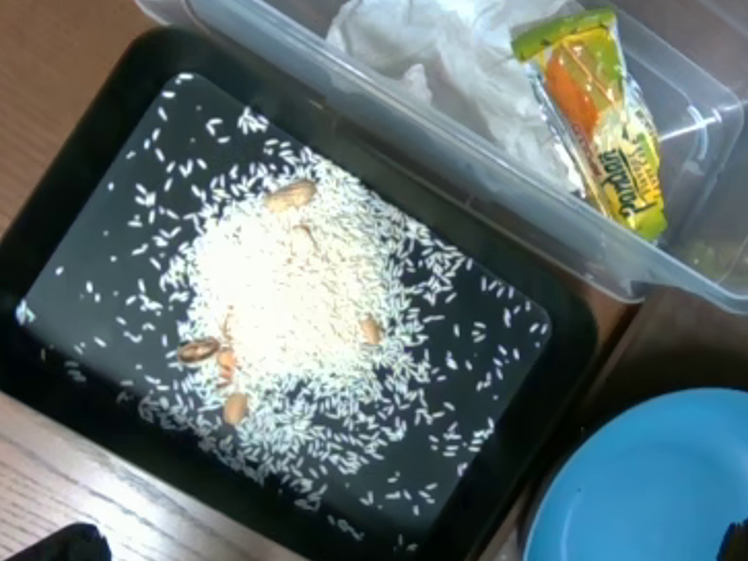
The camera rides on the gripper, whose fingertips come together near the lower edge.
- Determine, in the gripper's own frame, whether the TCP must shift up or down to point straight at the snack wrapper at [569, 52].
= up
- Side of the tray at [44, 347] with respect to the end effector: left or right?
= left
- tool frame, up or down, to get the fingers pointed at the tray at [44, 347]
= down
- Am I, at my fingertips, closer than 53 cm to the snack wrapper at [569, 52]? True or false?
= True.
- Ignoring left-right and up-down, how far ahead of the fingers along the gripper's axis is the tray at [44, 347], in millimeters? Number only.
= 226
